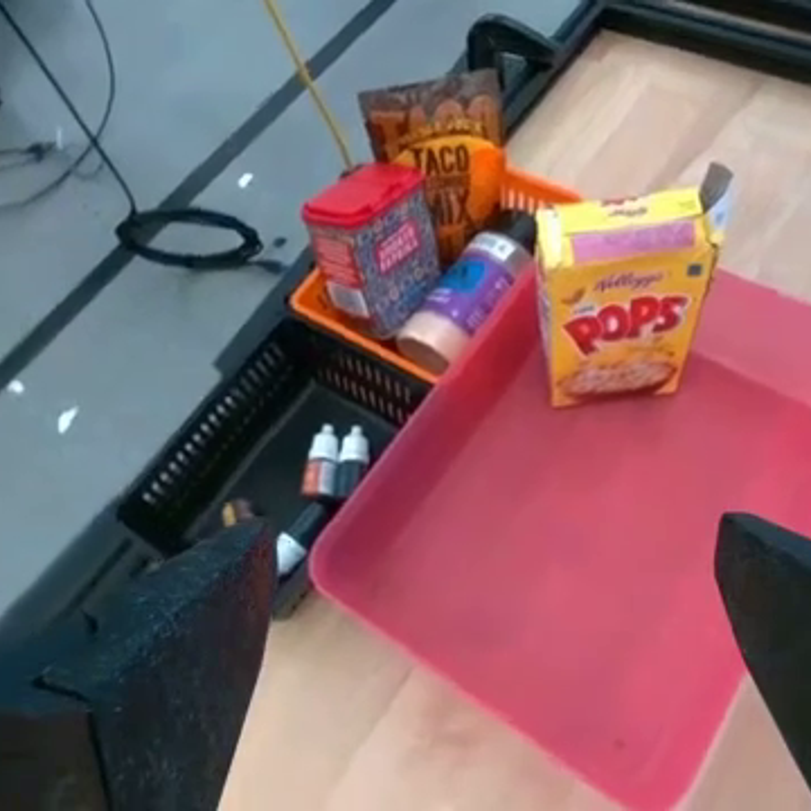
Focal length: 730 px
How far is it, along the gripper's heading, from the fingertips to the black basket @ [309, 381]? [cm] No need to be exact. About 34 centimetres along the axis.
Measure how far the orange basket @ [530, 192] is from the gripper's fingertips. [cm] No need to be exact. Around 37 centimetres, I'd say.
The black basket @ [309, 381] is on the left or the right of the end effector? Left for the black basket @ [309, 381].
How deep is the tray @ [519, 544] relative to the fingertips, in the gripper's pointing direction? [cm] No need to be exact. Around 25 centimetres to go.
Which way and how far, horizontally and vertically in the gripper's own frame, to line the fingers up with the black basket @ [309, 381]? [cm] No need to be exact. Move 8 centimetres to the left and 8 centimetres down.
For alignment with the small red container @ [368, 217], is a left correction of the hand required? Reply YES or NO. YES
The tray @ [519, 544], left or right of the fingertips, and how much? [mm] 41 millimetres to the right.
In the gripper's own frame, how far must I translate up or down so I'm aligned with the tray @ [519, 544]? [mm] The TCP, moving up or down in the tool frame to center on the tray @ [519, 544], needs to go 146 millimetres down.
